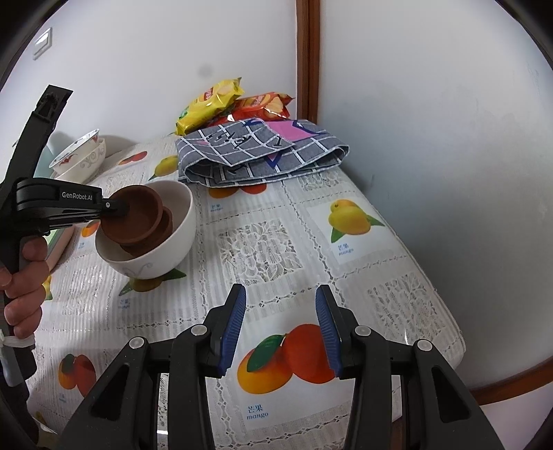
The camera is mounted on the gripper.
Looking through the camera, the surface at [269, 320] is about 17.3 centimetres away.
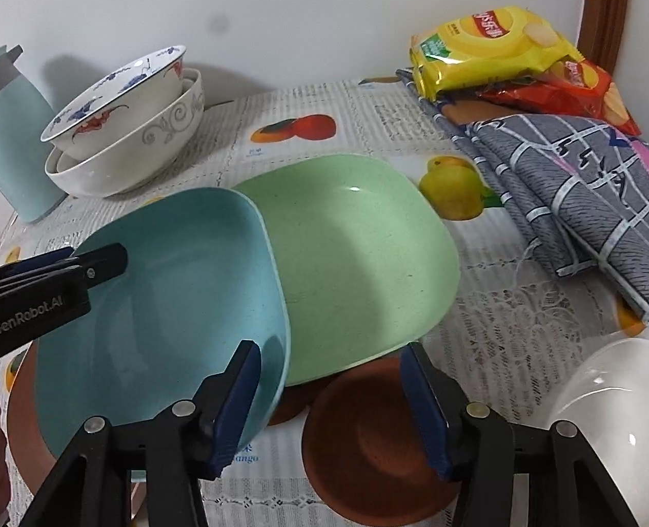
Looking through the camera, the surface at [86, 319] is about 14.3 centimetres away.
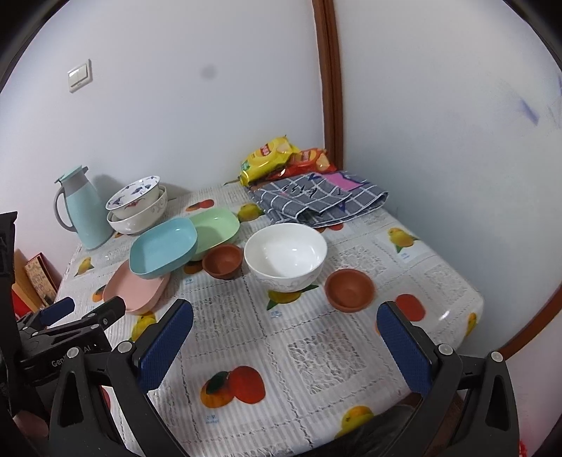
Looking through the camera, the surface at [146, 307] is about 28.1 centimetres away.
